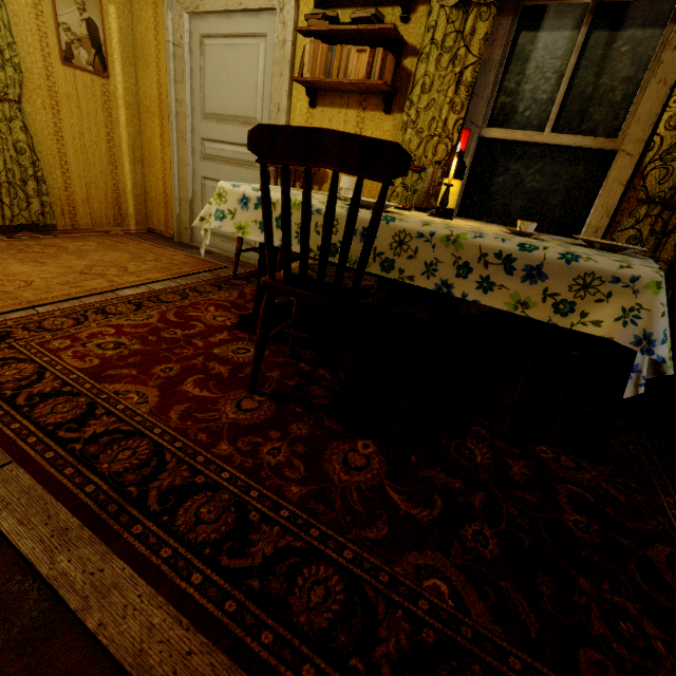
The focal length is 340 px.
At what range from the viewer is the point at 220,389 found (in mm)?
1588

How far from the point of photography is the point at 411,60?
2.43 m

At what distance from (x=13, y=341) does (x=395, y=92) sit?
286 centimetres

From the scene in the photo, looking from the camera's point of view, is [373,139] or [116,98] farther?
[116,98]

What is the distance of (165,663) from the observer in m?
0.72

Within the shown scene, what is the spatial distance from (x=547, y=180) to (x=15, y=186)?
174 inches

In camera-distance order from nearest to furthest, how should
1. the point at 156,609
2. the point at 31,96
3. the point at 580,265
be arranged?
1. the point at 156,609
2. the point at 580,265
3. the point at 31,96

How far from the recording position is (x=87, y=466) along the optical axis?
3.62 feet

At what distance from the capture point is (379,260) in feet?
4.91

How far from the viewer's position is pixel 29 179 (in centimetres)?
310

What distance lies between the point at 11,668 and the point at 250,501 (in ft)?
1.88

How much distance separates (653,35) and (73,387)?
3.50 meters

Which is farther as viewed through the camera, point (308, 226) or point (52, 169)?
point (52, 169)

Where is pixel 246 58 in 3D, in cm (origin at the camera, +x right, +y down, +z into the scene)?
(-83, -254, 307)

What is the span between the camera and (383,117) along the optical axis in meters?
2.63

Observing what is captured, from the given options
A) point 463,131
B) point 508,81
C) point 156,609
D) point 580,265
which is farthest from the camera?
point 508,81

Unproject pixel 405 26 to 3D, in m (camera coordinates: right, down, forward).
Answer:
(0.47, -2.20, 2.39)

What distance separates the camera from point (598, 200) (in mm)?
2178

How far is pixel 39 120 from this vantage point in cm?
312

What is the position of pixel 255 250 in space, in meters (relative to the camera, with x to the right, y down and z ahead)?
(-0.77, -0.81, 3.14)

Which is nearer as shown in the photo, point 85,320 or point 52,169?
point 85,320

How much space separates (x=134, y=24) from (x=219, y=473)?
15.4ft

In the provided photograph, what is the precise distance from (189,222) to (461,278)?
3612 millimetres
